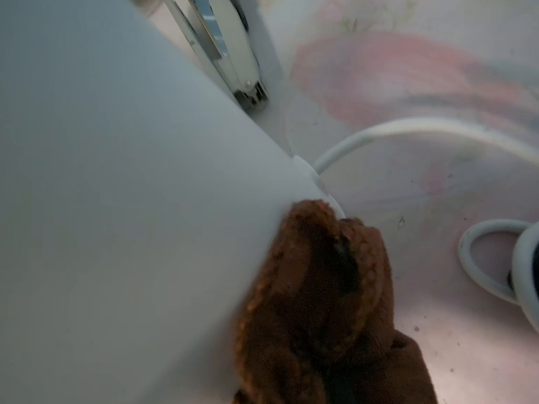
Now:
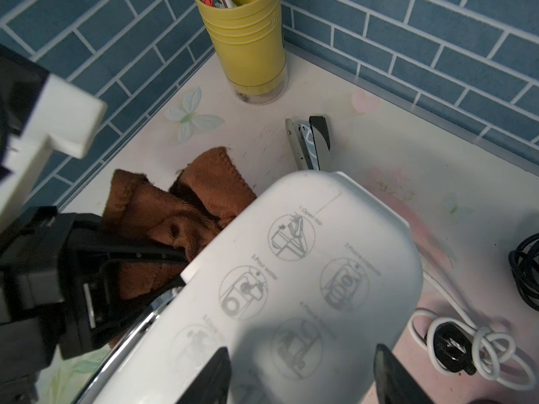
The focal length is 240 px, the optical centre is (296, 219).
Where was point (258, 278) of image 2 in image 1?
moved
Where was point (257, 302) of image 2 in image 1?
moved
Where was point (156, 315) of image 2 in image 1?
moved
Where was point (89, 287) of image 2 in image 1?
moved
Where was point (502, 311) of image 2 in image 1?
out of view
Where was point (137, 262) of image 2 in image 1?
moved
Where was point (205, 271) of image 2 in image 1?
moved
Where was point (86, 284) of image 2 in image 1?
moved
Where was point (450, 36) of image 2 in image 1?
out of view
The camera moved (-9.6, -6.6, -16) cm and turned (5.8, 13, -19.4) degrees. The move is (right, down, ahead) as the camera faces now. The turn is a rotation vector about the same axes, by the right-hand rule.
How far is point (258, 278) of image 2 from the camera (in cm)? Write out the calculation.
Match in image 1: it moved, so can't triangulate
Depth ~ 10.9 cm
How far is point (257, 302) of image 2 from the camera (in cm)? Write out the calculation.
Match in image 1: it moved, so can't triangulate
Depth ~ 10.5 cm
